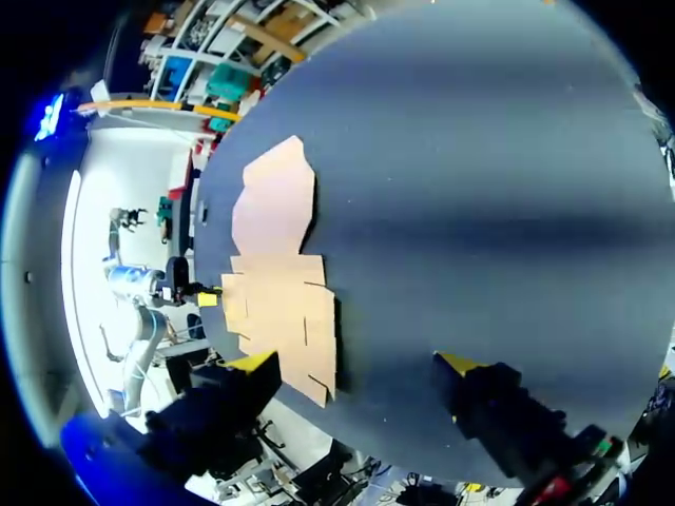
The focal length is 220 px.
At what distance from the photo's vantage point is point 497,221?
0.147 metres

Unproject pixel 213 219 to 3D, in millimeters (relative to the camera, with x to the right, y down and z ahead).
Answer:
(-407, -148, 540)

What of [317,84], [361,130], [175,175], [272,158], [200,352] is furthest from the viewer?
[200,352]

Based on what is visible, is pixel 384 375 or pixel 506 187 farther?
pixel 384 375

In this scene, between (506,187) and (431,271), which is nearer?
(506,187)

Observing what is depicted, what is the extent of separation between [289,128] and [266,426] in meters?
3.208

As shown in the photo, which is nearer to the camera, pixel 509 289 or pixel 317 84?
pixel 509 289

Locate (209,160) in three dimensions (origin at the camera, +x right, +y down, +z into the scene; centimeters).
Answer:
(-53.4, -40.8, 61.8)

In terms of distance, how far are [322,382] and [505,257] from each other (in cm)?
27.2

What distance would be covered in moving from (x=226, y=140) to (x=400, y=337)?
70.3 cm

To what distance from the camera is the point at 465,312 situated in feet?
0.553

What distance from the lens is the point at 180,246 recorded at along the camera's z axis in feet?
3.543

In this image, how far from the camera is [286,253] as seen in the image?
30.9 cm

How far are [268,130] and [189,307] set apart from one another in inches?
120.02

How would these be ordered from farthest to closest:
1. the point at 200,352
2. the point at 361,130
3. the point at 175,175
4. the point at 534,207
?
the point at 200,352 → the point at 175,175 → the point at 361,130 → the point at 534,207

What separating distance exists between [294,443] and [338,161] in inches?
111.45

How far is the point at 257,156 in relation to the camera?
0.366 metres

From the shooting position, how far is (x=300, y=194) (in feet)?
0.929

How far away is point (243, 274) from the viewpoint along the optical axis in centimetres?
40.8

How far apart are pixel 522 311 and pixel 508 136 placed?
0.148m

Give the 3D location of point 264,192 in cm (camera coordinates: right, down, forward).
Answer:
(-15.4, -13.6, 34.5)

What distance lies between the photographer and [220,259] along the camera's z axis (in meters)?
0.500

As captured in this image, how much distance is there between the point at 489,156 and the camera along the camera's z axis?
0.142 metres
